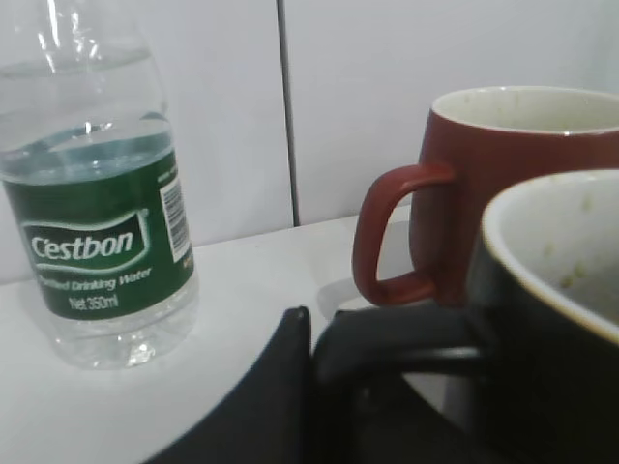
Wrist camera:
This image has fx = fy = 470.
Prompt: 7.6 cm — is the spot at pixel (151, 386) closer than that to the camera?
Response: No.

Prompt: How far back from the lens is the spot at pixel (573, 196)? Roughly is fine.
Response: Approximately 10 cm.

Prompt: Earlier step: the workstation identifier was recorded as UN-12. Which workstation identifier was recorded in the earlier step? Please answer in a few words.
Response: UN-12

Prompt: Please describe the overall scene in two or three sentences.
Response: A clear plastic water bottle with a green label stands on a white surface at the left, in front of a pale panelled wall. At the right are a red mug and, nearer the camera, a dark cup with a white interior. Dark, blurred gripper parts are visible at the bottom of the view.

Prompt: Depth to the black cup at (550, 318), please. Roughly is fine.
Response: Approximately 6 cm.

Prompt: depth from camera for the spot at pixel (525, 132)
Roughly is fine.
Response: Approximately 16 cm.

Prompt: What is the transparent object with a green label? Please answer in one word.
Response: Bottle

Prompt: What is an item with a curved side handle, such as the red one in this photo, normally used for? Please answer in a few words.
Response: Holding drinks

